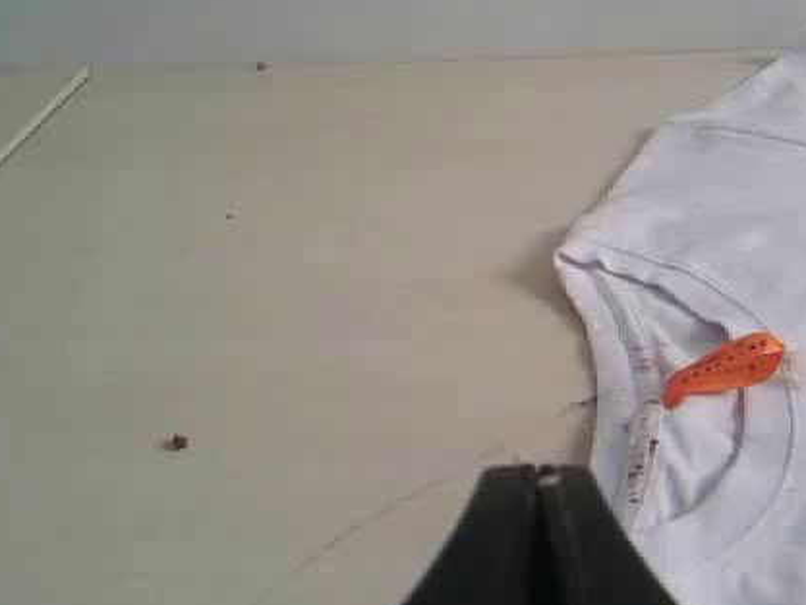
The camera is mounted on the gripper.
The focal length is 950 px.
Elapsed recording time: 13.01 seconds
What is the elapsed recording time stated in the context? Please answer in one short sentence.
The elapsed recording time is 13.01 seconds.
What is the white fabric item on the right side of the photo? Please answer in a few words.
A white garment, likely a shirt
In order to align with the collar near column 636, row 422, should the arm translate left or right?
right
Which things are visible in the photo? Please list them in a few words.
White garment, orange object with dark spots, thin pale stick, dark gripper, small dark specks
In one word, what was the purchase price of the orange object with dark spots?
Unknown
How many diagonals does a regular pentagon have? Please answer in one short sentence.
A regular pentagon has five diagonals.
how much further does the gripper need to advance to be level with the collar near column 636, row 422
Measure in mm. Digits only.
221
